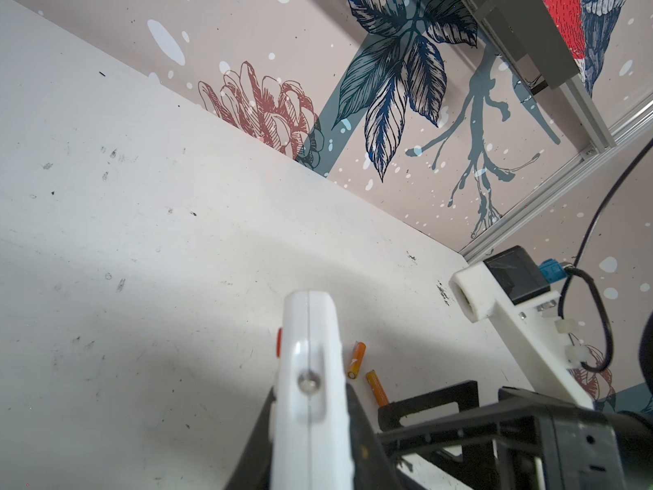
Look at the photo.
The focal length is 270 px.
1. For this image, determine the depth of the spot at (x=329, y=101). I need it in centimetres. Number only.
54.1
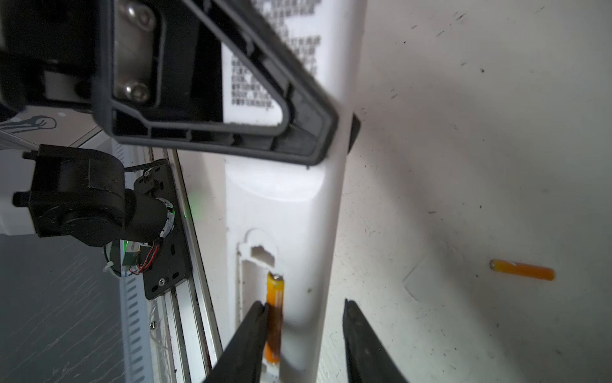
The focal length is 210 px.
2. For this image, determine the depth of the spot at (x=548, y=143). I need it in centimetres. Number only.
23.0
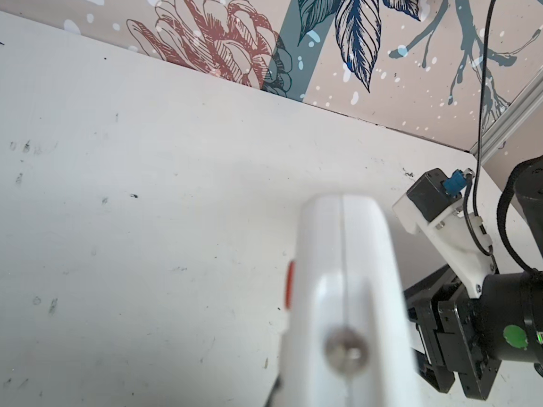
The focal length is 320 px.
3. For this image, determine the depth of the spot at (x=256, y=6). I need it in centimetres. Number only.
50.7
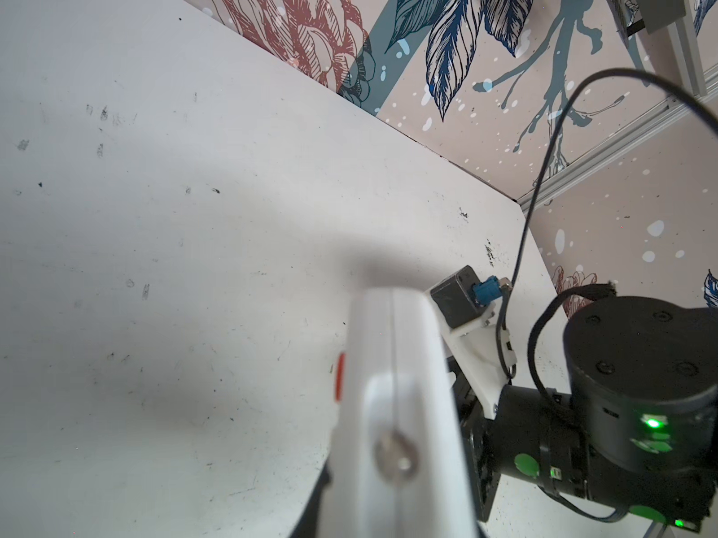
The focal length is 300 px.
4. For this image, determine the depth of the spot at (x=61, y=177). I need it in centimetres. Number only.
23.5
